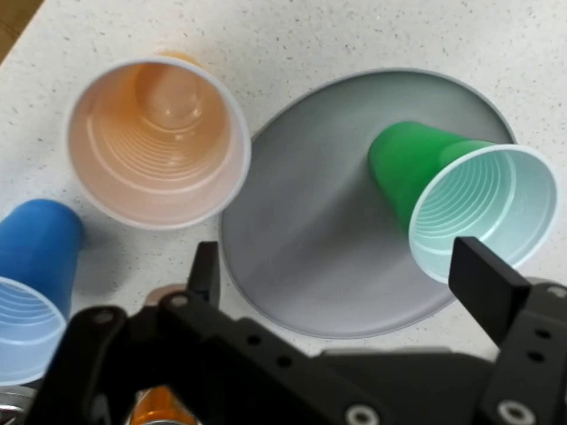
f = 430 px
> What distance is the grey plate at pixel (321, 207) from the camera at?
37.8cm
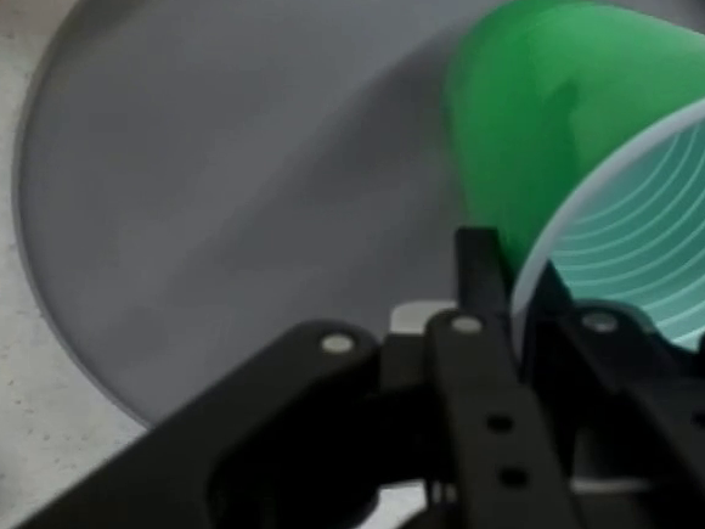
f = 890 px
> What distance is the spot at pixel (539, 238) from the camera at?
14.4cm
